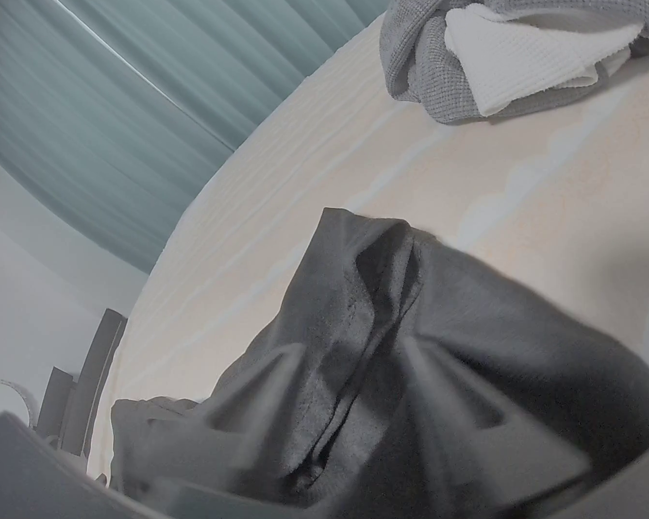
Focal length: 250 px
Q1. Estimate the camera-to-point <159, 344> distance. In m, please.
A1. 0.364

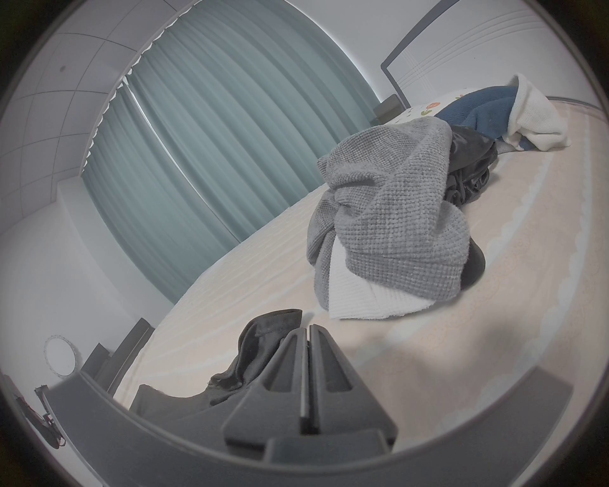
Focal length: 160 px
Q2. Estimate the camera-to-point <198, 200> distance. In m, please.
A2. 1.314

